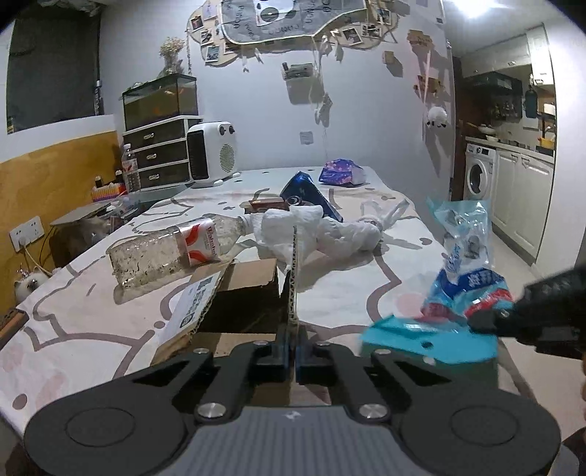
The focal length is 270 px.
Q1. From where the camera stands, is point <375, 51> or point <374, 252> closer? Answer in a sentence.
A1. Point <374, 252> is closer.

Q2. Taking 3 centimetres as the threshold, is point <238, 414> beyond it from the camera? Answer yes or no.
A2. yes

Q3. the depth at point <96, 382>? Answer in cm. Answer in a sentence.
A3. It's 18.8 centimetres away.

